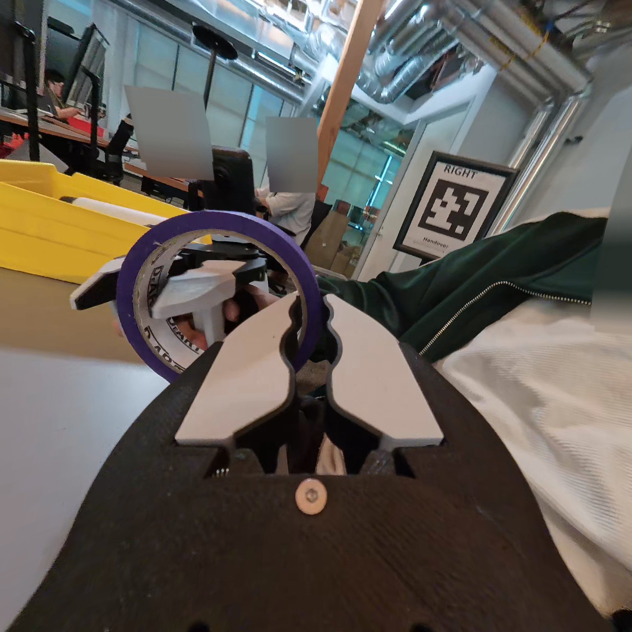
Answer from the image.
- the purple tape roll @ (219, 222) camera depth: 11 cm.
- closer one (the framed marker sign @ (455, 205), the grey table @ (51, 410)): The grey table.
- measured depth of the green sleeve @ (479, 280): 33 cm.
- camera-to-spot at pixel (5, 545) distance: 13 cm.
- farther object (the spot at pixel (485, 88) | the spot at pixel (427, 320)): The spot at pixel (485, 88).
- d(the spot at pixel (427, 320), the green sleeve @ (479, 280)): 8 cm.
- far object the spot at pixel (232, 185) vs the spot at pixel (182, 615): The spot at pixel (232, 185).
